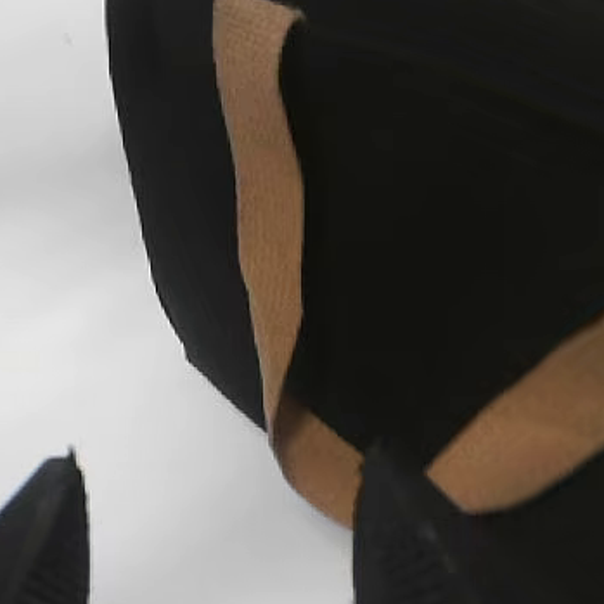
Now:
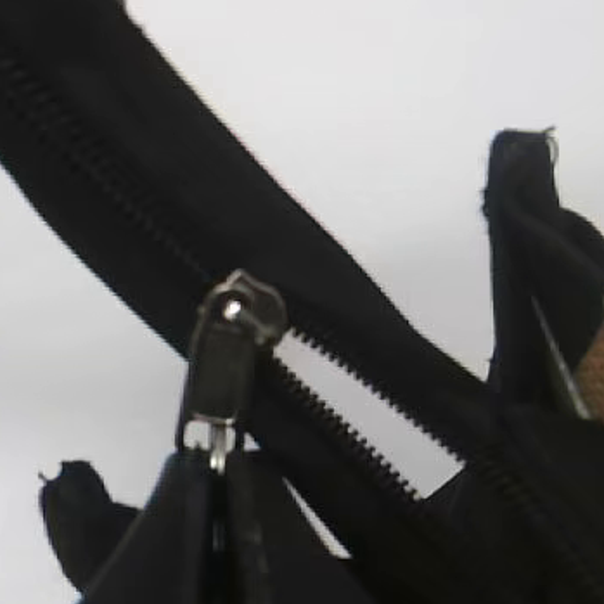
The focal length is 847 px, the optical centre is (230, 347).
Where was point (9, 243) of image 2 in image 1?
out of view
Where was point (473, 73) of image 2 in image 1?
out of view
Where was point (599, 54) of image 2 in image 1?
out of view
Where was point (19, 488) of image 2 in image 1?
[8, 260]
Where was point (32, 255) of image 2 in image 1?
out of view
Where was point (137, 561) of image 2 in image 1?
on the gripper
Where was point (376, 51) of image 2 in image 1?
out of view
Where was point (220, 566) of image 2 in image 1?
on the gripper
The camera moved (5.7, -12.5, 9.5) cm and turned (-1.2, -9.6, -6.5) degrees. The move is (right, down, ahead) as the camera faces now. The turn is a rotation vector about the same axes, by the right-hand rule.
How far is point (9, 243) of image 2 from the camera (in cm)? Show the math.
Same point in image 1: out of view, so can't triangulate
Depth ~ 45.3 cm
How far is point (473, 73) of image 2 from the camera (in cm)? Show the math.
Same point in image 1: out of view, so can't triangulate
Depth ~ 40.0 cm
